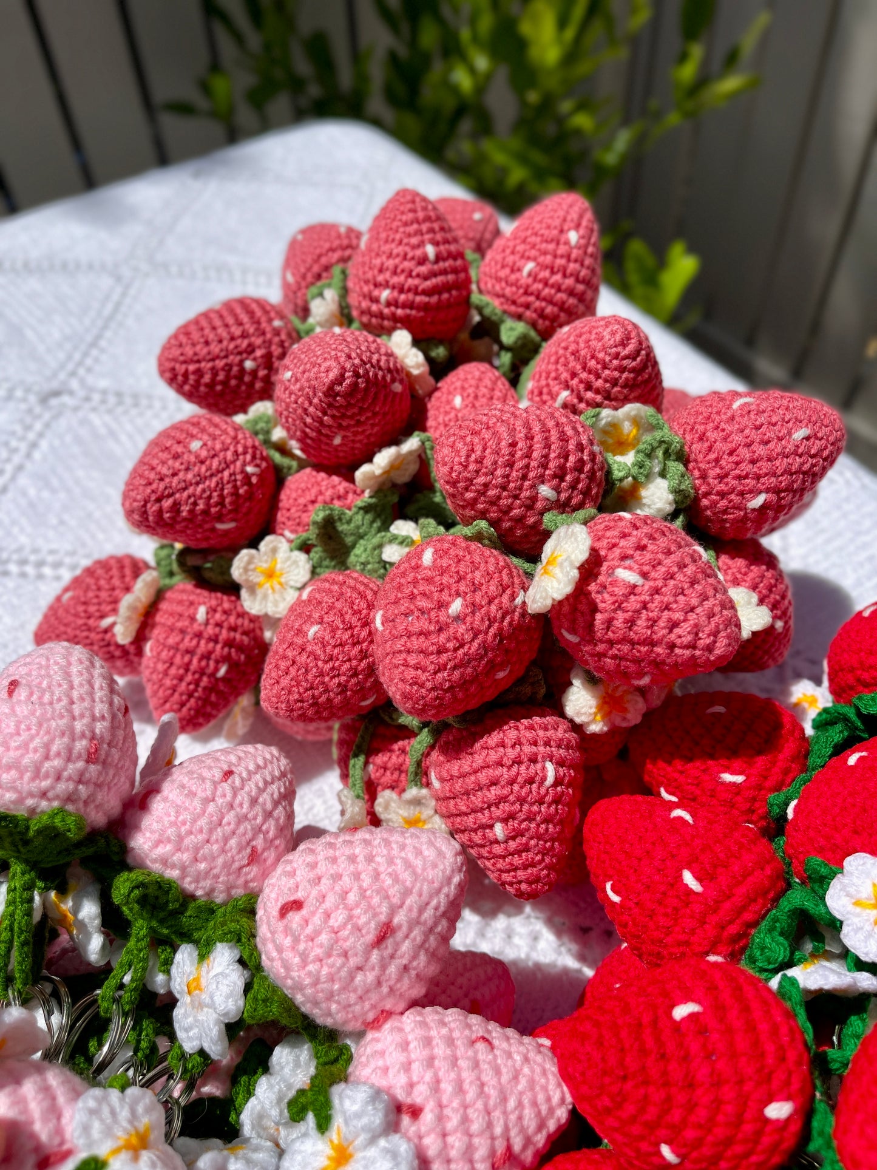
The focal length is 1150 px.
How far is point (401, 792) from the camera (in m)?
0.312
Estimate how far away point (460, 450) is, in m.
0.276
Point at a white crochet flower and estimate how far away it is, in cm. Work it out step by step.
Pixel: (207, 997)
Opposite edges: (207, 1054), (216, 943)
Size in pixels = sqrt((216 - 207)^2 + (1054 - 943)^2) = 111 px
Real size ≈ 2.5 cm
Distance = focal length * real size / size in pixels = 1150 * 2.5 / 111 = 25.9 cm
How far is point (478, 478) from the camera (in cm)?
27.5
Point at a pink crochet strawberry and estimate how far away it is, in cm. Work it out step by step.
Pixel: (362, 921)
Opposite edges: (280, 984), (455, 844)
Size in pixels = sqrt((455 - 280)^2 + (984 - 844)^2) = 224 px
Real size ≈ 5.0 cm
Distance = focal length * real size / size in pixels = 1150 * 5.0 / 224 = 25.7 cm
